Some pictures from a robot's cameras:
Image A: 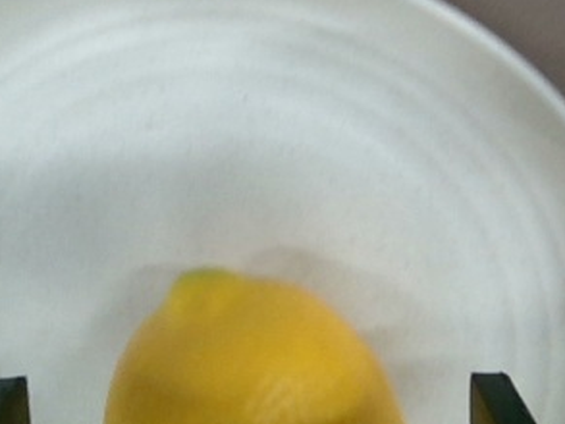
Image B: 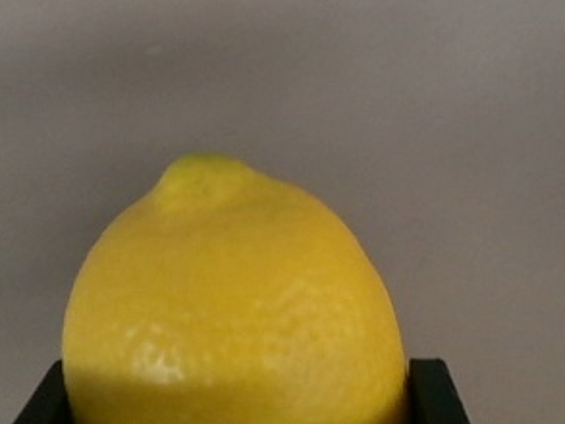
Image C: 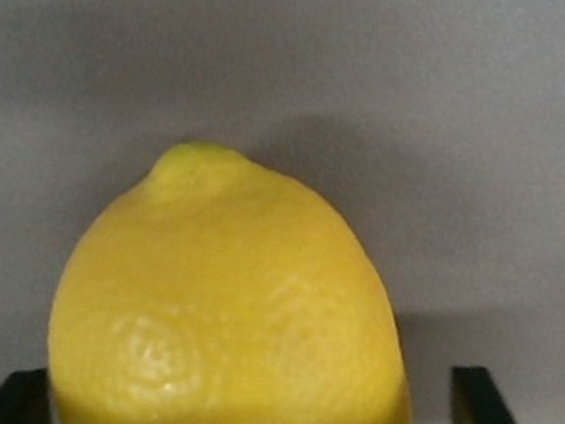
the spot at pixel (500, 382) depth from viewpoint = 18.6 cm.
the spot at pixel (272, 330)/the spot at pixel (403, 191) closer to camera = The spot at pixel (272, 330).
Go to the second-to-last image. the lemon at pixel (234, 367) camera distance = 12.7 cm.
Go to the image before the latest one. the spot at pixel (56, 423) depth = 13.9 cm.
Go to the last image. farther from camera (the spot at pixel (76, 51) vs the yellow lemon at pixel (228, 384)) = The spot at pixel (76, 51).
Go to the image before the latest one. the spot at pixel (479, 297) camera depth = 32.9 cm.
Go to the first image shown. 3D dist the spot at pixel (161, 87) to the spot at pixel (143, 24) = 1.8 cm.
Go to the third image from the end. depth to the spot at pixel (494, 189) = 19.0 cm.
